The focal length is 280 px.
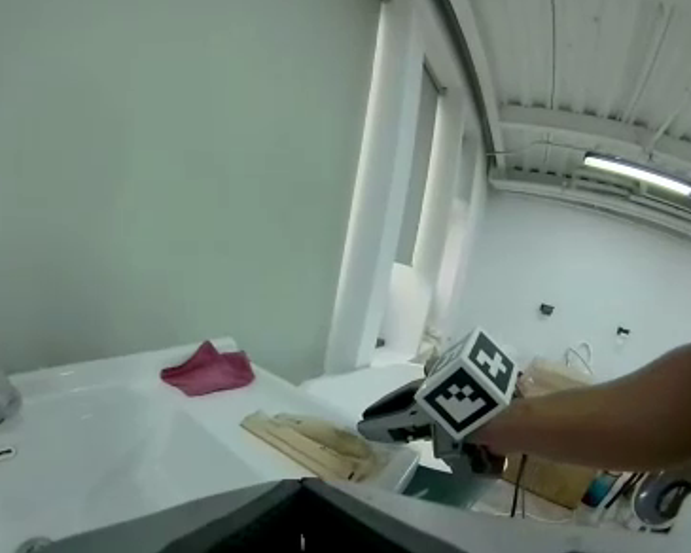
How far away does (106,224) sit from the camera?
506mm

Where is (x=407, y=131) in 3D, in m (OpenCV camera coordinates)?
(0.324, -0.734, 1.433)

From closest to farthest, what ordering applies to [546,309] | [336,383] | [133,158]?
[133,158]
[336,383]
[546,309]

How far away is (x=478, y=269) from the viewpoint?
402.5 cm

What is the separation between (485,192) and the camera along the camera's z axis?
3.734m

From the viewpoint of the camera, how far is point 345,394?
1003mm

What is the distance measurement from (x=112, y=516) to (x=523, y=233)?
4.654 meters

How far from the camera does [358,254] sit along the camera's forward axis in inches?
55.70

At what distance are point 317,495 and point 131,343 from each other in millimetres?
723

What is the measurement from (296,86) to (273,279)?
2.312ft

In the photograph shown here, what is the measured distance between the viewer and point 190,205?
2.265ft

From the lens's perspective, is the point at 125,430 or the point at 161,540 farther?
the point at 125,430

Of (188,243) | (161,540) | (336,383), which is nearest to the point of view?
(161,540)

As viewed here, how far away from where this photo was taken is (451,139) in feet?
7.393

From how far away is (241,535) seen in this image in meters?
0.053

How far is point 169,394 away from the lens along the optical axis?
43.7cm

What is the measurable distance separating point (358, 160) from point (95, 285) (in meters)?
1.227

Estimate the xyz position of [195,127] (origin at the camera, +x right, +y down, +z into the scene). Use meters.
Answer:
(-0.372, -0.407, 0.668)

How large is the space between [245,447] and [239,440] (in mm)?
20

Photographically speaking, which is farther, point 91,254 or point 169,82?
point 169,82

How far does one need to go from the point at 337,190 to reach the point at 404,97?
597 mm

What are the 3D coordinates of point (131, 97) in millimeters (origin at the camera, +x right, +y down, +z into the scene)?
(-455, -434, 508)
